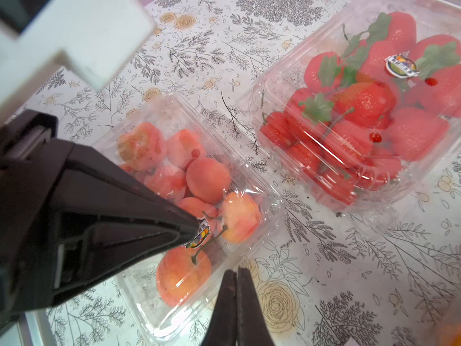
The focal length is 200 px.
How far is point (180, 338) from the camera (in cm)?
17.8
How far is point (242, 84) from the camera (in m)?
0.29
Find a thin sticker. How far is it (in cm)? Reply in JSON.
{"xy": [400, 66], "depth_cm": 14.8}
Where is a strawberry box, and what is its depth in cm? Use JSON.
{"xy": [367, 104], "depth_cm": 17.0}
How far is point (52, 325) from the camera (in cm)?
19.7
